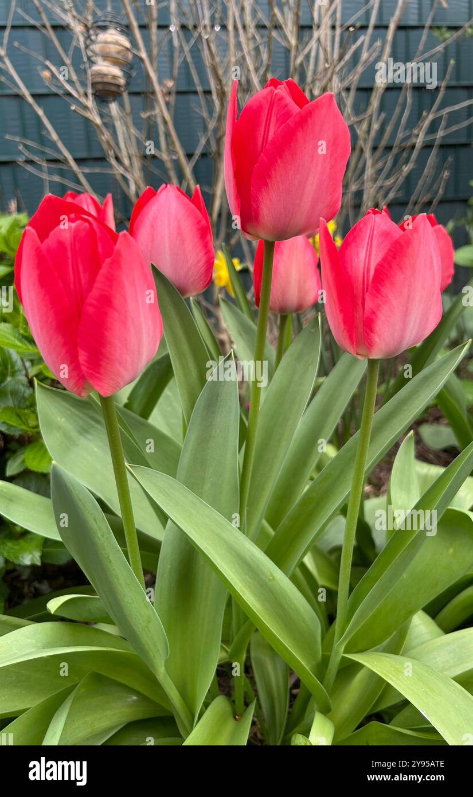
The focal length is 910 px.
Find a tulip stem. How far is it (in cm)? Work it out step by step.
Pixel: (352, 519)
Opposite edges: (329, 690), (374, 359)
Size in pixels = √((374 − 329)² + (690 − 359)²) = 334 px
Real size ≈ 17.3 cm
Distance from the camera = focal length × real size / size in pixels = 910 × 17.3 / 334 = 47.1 cm
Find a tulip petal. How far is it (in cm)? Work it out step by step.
Pixel: (51, 314)
Opposite edges: (26, 230), (77, 394)
Size in pixels = √((77 − 26)² + (394 − 230)²) = 172 px
Real size ≈ 7.7 cm
Distance from the camera = focal length × real size / size in pixels = 910 × 7.7 / 172 = 40.7 cm
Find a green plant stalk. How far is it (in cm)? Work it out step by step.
Pixel: (253, 435)
Opposite edges: (237, 712), (266, 241)
Size in pixels = √((266 − 237)² + (712 − 241)²) = 472 px
Real size ≈ 26.0 cm
Distance from the camera = focal length × real size / size in pixels = 910 × 26.0 / 472 = 50.1 cm
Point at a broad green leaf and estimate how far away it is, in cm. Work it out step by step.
Pixel: (184, 562)
Opposite edges: (194, 715), (229, 361)
Size in pixels = √((229 − 194)² + (715 − 361)²) = 356 px
Real size ≈ 20.2 cm
Distance from the camera = focal length × real size / size in pixels = 910 × 20.2 / 356 = 51.6 cm
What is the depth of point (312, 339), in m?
0.61
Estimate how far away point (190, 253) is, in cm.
51.5
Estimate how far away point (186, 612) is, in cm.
51.7
